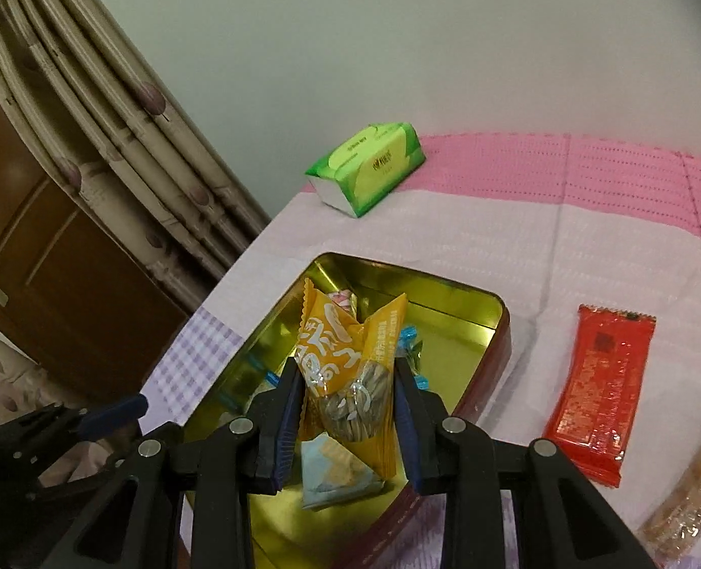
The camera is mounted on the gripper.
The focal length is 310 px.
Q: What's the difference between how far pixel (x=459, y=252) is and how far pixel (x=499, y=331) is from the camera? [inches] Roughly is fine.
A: From the viewpoint, pixel (x=459, y=252) is farther than pixel (x=499, y=331) by approximately 4 inches.
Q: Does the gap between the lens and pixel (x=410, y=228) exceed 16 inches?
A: No.
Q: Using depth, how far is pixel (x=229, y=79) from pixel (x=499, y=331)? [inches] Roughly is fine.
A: The 3D distance between pixel (x=229, y=79) and pixel (x=499, y=331) comes to 29 inches.
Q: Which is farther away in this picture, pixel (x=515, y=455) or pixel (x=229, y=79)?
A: Ranking pixel (x=515, y=455) and pixel (x=229, y=79) by depth, the farther comes out as pixel (x=229, y=79).
